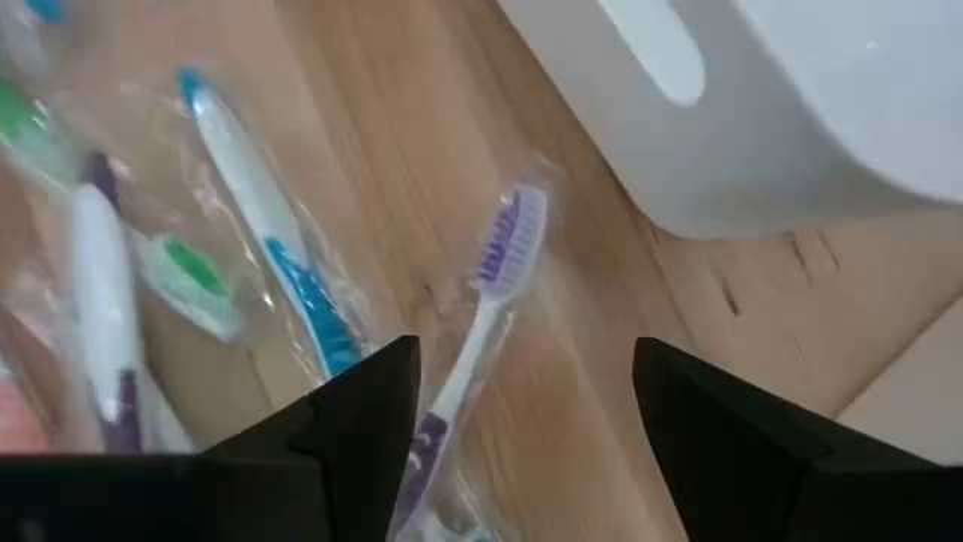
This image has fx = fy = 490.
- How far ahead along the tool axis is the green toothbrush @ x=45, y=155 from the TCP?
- About 4.8 cm.
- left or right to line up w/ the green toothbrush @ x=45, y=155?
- Left.
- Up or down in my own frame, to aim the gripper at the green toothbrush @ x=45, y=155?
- Up.
